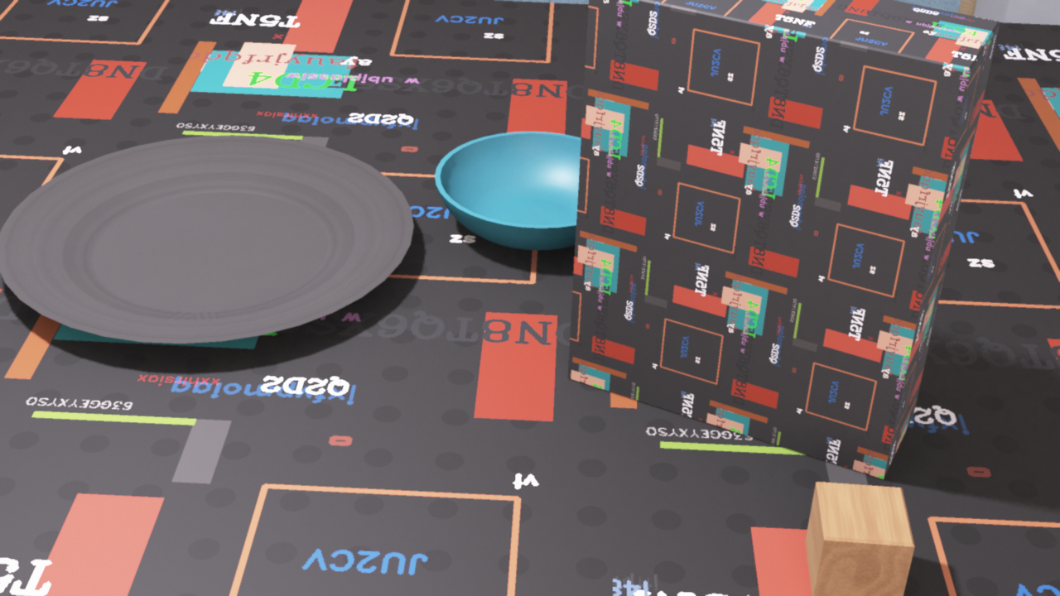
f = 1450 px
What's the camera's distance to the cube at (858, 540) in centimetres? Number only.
58.3

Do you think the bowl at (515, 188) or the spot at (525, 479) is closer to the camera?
spot at (525, 479)

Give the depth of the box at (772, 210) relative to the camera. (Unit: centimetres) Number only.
62.8

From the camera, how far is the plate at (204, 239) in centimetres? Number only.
82.3

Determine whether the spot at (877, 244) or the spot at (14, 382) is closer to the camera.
spot at (877, 244)

